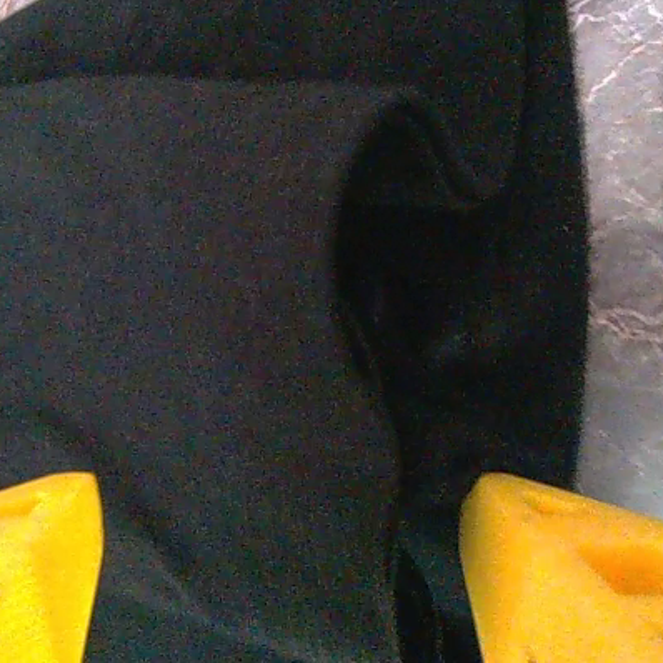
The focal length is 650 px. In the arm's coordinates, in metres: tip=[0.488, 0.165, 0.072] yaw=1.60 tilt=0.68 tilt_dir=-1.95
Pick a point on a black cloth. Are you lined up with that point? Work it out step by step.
Black cloth: pixel (147, 200)
Spot straight below the gripper: (373, 432)
Offset right in the image ≈ -0.052 m
Offset up in the image ≈ 0.038 m
Image right, in the arm's axes = (cos(yaw), sin(yaw)) = (cos(1.60), sin(1.60)) = (-0.029, 1.000)
Image up, in the arm's axes = (-sin(yaw), cos(yaw)) = (-1.000, -0.029)
Move = offset right · image right + offset up · image up = -0.052 · (-0.029, 1.000) + 0.038 · (-1.000, -0.029) = (-0.036, -0.053) m
New position = tip + move = (0.488, 0.165) + (-0.036, -0.053) = (0.452, 0.112) m
Length of the move = √((-0.036)² + (-0.053)²) = 0.064 m
Lined up (within 0.02 m)? 0.064 ≥ 0.02, so no
